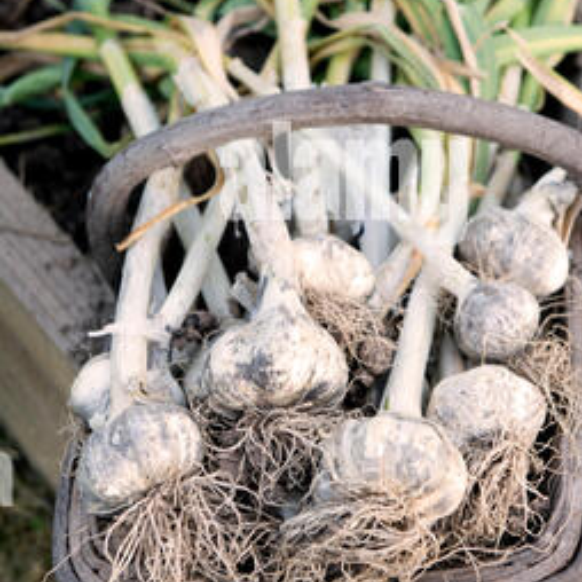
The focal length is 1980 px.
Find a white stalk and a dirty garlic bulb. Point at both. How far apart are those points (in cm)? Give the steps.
White stalk: pixel (427, 296), depth ≈ 92.0 cm
Dirty garlic bulb: pixel (271, 358), depth ≈ 84.8 cm
Difference in the image plane ≈ 7.4 cm
Depth difference = 92.0 - 84.8 = 7.2 cm
Total distance = sqrt(difference in the image plane^2 + depth difference^2) = sqrt(7.4^2 + 7.2^2) = 10.3 cm
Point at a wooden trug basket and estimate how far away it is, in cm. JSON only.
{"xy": [576, 450], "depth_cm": 88.0}
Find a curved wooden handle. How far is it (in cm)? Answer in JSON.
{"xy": [367, 111], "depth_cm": 86.9}
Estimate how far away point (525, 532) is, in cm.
86.3
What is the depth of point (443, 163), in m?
0.977
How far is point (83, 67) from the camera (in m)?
1.123
